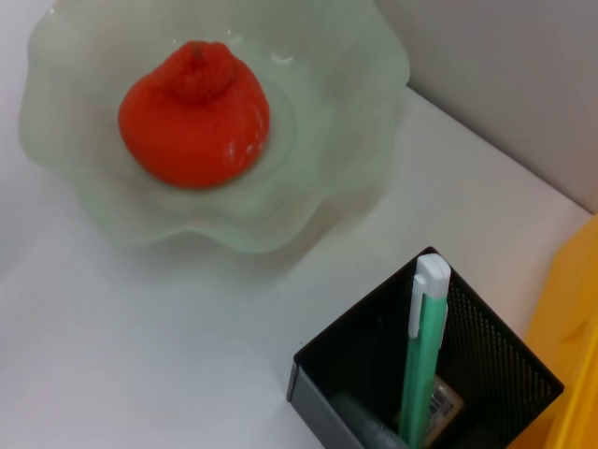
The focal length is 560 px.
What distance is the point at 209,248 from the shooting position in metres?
0.339

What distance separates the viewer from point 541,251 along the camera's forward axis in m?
0.350

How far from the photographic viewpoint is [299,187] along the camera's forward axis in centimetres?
34.9

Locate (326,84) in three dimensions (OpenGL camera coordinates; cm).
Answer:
(1.4, 9.4, -37.5)

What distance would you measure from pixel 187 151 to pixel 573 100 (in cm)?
21.4

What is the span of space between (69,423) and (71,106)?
0.175 m

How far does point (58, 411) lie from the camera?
29.6 centimetres

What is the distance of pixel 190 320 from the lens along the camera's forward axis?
1.049 ft

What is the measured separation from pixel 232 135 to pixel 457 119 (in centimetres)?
16.2

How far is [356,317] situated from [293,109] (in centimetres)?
20.0

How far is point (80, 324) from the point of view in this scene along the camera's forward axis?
31.5 centimetres

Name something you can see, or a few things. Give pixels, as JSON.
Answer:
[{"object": "eraser", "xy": [439, 404]}]

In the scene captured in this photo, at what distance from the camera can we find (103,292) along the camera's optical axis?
1.062ft

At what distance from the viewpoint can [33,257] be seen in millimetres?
330

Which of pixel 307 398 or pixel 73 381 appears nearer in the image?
pixel 307 398

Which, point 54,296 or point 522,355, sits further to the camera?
point 54,296

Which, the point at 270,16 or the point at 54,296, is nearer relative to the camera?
the point at 54,296

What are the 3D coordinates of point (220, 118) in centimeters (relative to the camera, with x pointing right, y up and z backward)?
(-4.8, 6.0, -31.7)
